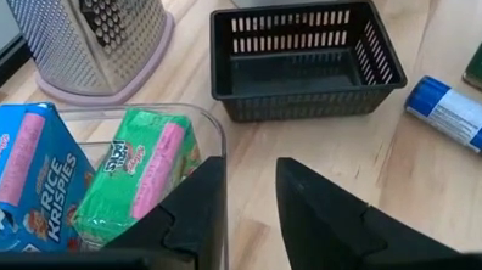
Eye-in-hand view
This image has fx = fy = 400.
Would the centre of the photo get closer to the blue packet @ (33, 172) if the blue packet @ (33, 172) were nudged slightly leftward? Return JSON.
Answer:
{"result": "no"}
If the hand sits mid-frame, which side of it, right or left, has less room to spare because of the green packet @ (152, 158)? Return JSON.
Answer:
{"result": "left"}
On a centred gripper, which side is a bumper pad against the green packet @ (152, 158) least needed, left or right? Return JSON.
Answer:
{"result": "right"}
